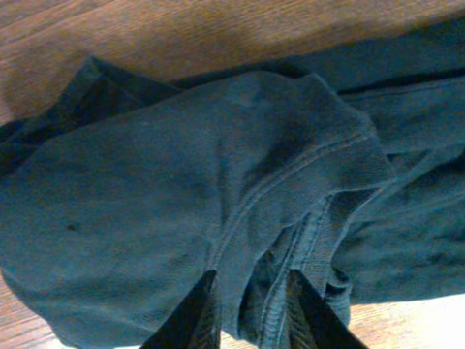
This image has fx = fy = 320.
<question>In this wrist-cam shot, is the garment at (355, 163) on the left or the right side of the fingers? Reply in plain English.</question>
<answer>To grasp the garment at (355, 163), the jaws have to slide right.</answer>
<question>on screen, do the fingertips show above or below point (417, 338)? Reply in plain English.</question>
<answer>In the picture, the fingertips are above point (417, 338).</answer>
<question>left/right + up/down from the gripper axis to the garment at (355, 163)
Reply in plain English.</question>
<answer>To line the gripper up with the garment at (355, 163) in its own frame, it should move 37 millimeters to the right and 26 millimeters up.</answer>
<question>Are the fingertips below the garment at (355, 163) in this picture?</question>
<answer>Yes.</answer>
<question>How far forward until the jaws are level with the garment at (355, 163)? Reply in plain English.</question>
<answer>The fingertips would draw even with the garment at (355, 163) after a forward move of 34 millimeters.</answer>
